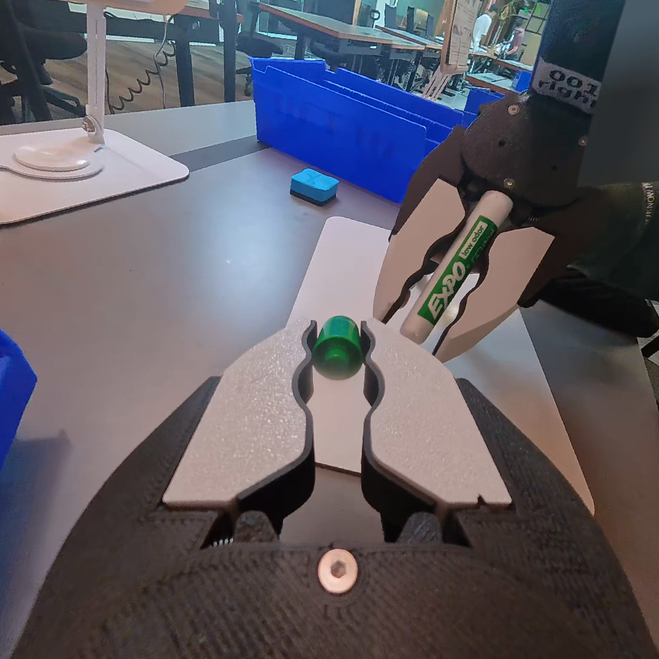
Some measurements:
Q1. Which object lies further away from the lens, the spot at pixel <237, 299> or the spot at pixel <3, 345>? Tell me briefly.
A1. The spot at pixel <237, 299>, it's more distant.

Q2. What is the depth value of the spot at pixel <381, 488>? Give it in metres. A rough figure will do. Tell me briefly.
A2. Estimated at 0.07 m.

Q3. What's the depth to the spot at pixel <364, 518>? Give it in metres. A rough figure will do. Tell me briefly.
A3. The camera is 0.17 m from the spot at pixel <364, 518>.

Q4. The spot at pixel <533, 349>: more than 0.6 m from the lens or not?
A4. no

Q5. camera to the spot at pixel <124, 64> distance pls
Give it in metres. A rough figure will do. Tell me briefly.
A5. That's 3.16 m.

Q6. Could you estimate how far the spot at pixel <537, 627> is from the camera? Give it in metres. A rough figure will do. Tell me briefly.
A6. Maybe 0.04 m.

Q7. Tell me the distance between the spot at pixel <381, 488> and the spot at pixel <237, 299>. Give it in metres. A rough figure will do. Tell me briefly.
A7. Around 0.23 m, point to point.

